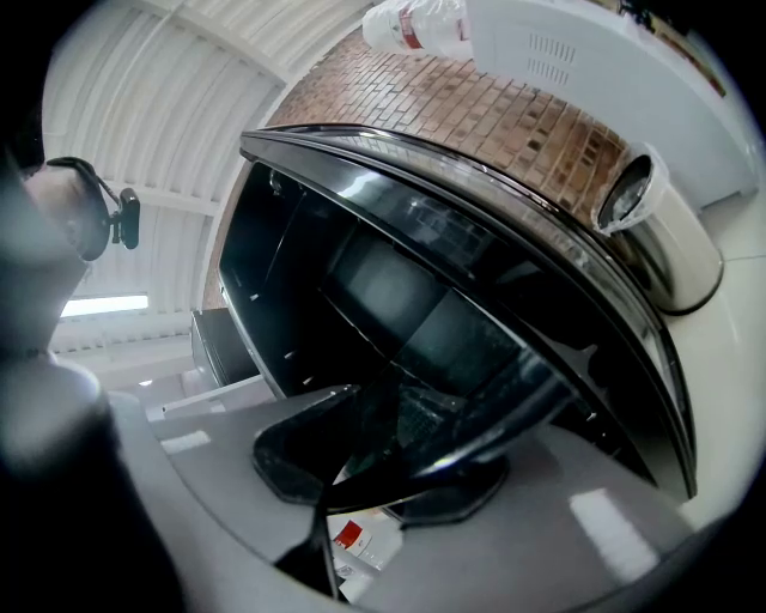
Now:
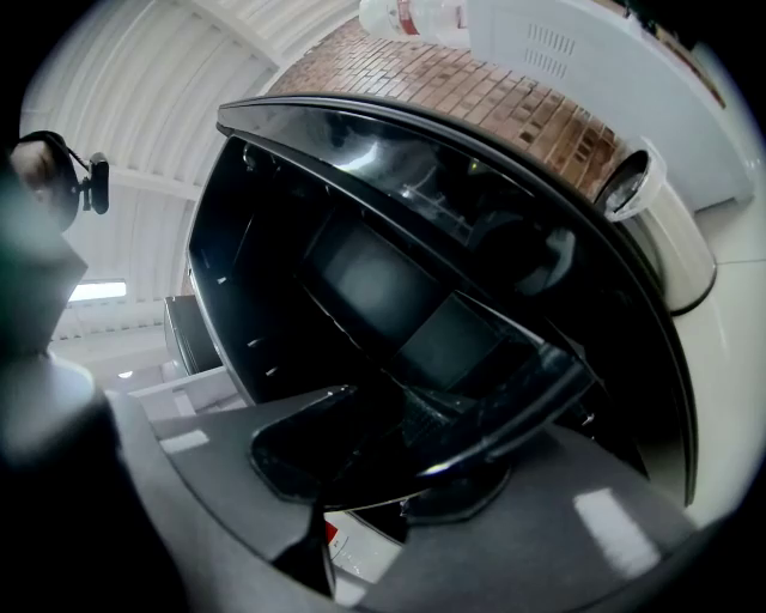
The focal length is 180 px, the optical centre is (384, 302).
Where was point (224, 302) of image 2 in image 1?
[258, 317]
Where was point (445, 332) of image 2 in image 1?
[464, 339]
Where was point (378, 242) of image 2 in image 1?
[398, 257]
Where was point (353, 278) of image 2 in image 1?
[376, 291]
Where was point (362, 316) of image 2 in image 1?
[385, 326]
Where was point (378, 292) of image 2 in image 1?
[399, 303]
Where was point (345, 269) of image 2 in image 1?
[368, 283]
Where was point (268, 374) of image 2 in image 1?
[305, 383]
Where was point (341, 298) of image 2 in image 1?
[365, 310]
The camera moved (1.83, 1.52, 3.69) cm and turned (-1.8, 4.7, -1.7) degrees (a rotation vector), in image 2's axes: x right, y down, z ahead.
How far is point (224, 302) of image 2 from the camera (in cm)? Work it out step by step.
In image 1: (258, 317)
Lens distortion: too large to triangulate
Depth by eye ~ 31.7 cm
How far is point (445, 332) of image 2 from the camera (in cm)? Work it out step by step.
In image 1: (464, 339)
Lens distortion: small
With the camera's turn undone = (464, 339) rotated by (1.8, -4.7, 1.7) degrees = (445, 334)
Disparity in y = 334 - 332 = 2 px, too small to triangulate
Depth by eye ~ 40.8 cm
